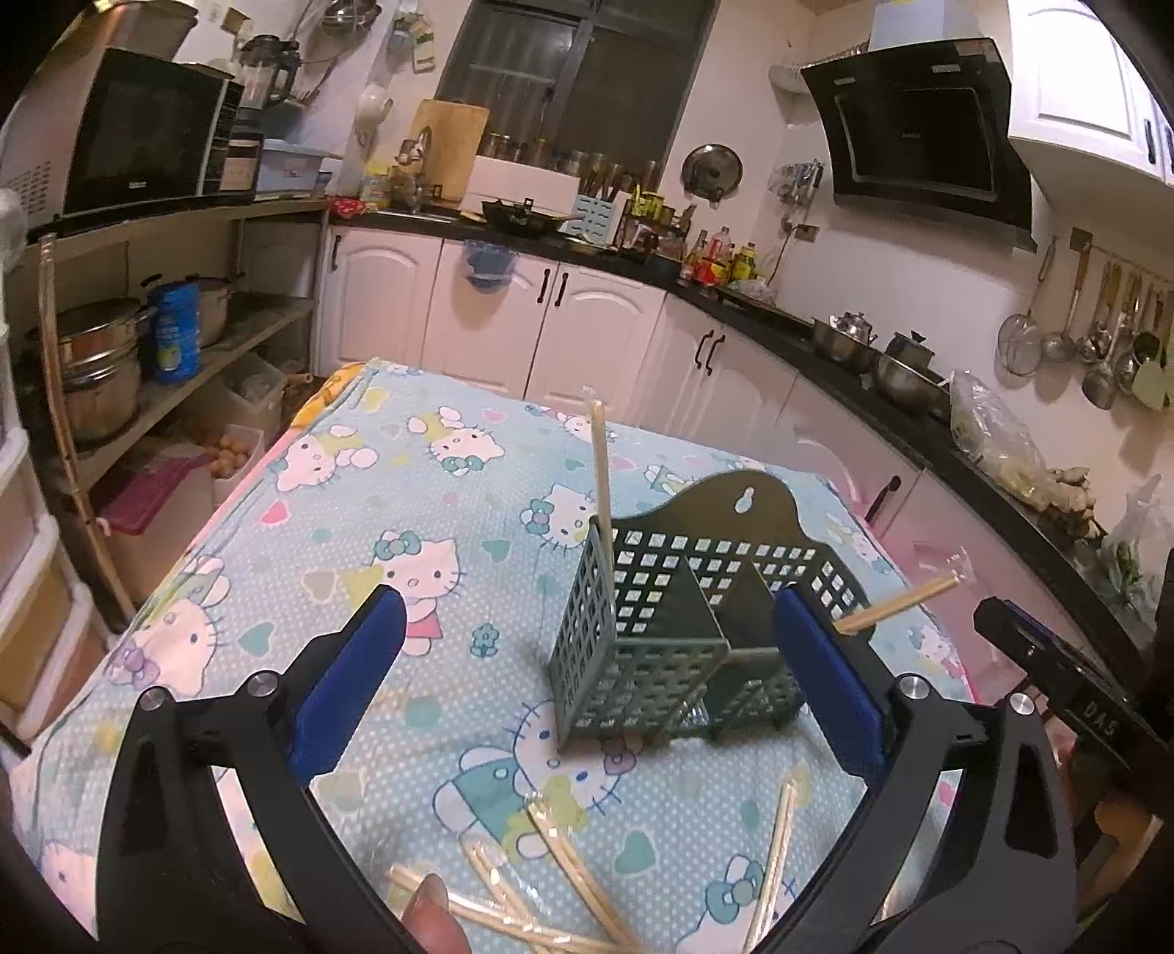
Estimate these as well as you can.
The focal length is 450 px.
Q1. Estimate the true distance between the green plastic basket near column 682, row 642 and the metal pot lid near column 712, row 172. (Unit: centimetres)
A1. ~219.1cm

